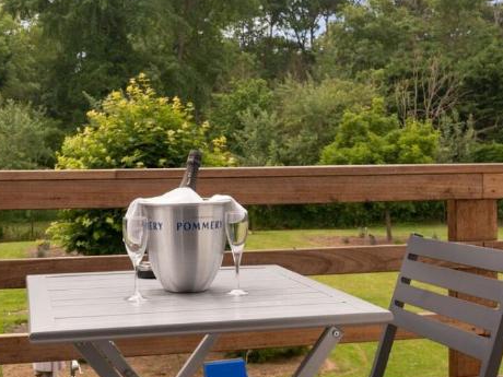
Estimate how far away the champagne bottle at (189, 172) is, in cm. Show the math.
Edge pixels: (196, 149), (187, 188)
True size ~ 9.0 cm
Size in pixels = sqrt((196 - 187)**2 + (188 - 149)**2) = 40 px
Focal length ~ 830 px
Depth = focal length * true size / size in pixels = 830 * 9.0 / 40 = 186.8 cm
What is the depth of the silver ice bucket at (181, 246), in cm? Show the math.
Edge pixels: (186, 202), (186, 293)
True size ~ 18.2 cm
Size in pixels = 293 - 202 = 91 px
Depth = focal length * true size / size in pixels = 830 * 18.2 / 91 = 166.0 cm
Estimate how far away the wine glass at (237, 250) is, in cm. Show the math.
Edge pixels: (241, 206), (240, 296)
True size ~ 18.3 cm
Size in pixels = sqrt((241 - 240)**2 + (296 - 206)**2) = 90 px
Depth = focal length * true size / size in pixels = 830 * 18.3 / 90 = 168.8 cm
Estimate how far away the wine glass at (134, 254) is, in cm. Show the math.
Edge pixels: (135, 216), (135, 303)
True size ~ 17.8 cm
Size in pixels = 303 - 216 = 87 px
Depth = focal length * true size / size in pixels = 830 * 17.8 / 87 = 169.8 cm
